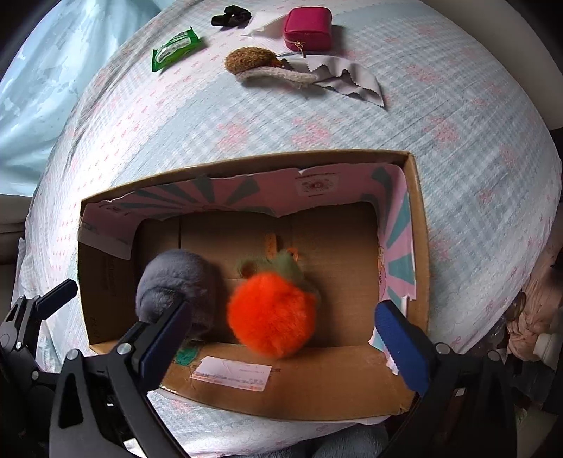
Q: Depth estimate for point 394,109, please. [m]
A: That's 0.193 metres.
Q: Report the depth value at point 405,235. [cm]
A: Approximately 11.4 centimetres.
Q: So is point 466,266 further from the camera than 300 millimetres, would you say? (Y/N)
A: N
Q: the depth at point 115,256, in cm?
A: I'd estimate 20.7 centimetres.
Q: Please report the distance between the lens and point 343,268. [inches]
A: It's about 7.6 inches away.
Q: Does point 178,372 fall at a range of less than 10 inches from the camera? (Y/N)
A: Y
